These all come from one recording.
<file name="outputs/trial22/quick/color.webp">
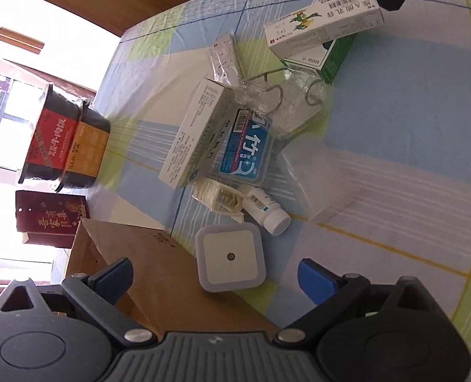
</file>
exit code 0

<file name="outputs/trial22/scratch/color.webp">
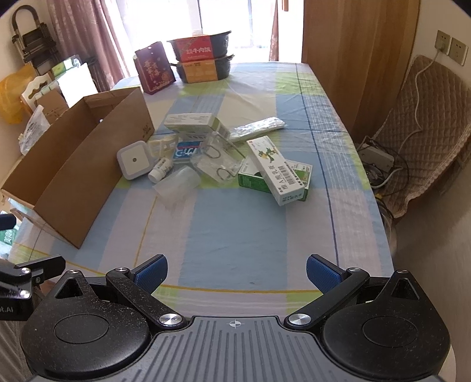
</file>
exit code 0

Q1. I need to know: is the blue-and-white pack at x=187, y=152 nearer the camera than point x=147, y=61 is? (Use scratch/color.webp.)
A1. Yes.

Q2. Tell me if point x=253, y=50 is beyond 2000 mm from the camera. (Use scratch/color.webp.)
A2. Yes.

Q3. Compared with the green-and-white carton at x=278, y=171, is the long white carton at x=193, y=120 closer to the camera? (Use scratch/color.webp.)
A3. No.

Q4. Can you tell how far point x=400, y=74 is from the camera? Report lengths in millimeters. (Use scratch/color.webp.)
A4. Depth: 628 mm.

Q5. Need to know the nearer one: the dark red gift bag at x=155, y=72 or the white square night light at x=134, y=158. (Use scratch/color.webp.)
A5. Pretty sure it's the white square night light.

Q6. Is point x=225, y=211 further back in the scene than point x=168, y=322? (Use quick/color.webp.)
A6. Yes.

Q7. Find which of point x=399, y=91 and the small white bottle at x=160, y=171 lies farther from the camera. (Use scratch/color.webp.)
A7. I'd go with point x=399, y=91.

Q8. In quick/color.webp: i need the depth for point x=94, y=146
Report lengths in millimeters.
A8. The depth is 478 mm.

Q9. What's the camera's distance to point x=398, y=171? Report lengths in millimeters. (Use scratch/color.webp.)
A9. About 685 mm.

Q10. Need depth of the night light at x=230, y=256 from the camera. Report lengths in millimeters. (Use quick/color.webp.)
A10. About 235 mm.

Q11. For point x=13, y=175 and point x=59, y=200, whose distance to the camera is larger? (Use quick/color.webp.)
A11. Point x=13, y=175 sits farther back.

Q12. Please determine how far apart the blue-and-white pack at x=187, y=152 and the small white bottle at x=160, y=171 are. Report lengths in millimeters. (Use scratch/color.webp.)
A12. Roughly 59 mm.

